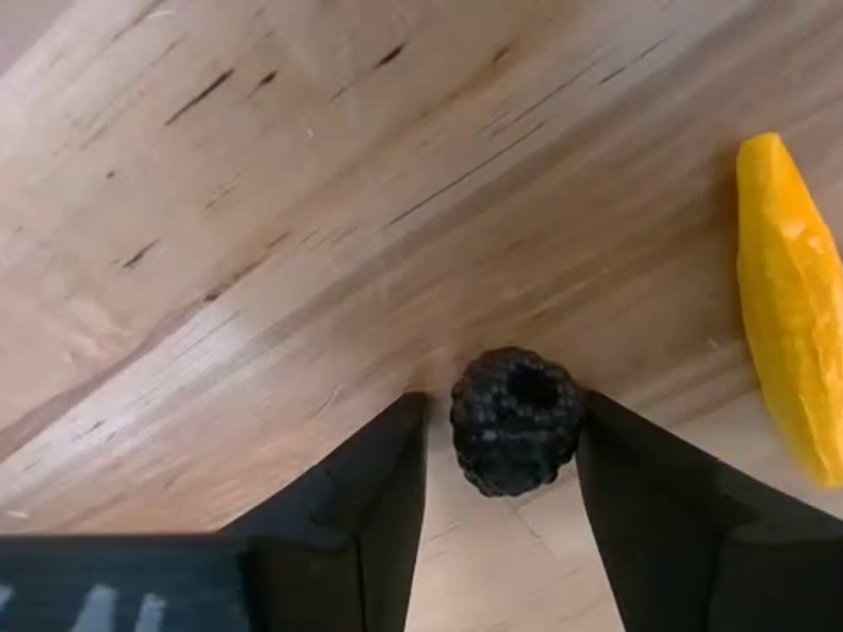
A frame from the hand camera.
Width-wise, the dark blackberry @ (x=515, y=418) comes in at 2.3 cm.
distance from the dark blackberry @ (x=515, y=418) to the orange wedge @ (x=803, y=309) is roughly 4.9 cm
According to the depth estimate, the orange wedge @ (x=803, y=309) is 9.0 cm from the camera.
